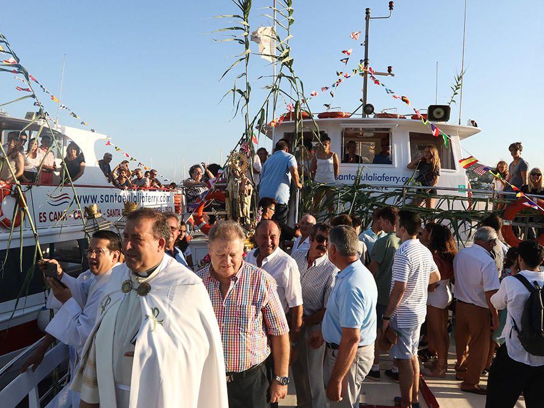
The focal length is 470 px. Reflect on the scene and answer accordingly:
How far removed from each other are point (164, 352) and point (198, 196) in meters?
6.05

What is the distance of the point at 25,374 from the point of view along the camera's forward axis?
115 inches

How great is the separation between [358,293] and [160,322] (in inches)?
53.2

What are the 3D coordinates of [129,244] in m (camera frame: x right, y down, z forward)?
(-0.71, 0.20, 2.32)

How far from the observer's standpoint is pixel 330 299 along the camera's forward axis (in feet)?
10.8

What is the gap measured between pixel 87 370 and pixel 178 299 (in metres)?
0.60

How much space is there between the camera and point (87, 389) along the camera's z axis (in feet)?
7.58

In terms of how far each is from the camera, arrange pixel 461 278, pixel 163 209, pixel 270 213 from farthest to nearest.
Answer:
pixel 163 209, pixel 270 213, pixel 461 278

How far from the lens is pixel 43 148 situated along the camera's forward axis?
24.1 feet

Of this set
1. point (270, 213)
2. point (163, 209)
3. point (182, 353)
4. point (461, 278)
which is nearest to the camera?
point (182, 353)

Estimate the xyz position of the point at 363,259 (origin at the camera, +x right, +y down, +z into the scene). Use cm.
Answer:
(92, 56, 476)

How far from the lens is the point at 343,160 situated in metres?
8.45

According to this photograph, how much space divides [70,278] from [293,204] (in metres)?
3.75

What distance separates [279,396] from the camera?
285cm

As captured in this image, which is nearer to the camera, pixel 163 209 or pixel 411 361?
pixel 411 361

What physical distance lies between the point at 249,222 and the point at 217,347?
10.2 ft

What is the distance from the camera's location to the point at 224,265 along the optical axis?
2.69 m

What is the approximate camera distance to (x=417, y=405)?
4299 millimetres

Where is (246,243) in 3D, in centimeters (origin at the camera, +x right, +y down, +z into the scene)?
(-27, 43, 499)

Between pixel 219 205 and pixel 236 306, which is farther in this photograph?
pixel 219 205

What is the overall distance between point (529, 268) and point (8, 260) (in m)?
5.52

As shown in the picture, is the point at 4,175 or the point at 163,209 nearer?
the point at 4,175

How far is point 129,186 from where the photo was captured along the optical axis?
1013 centimetres
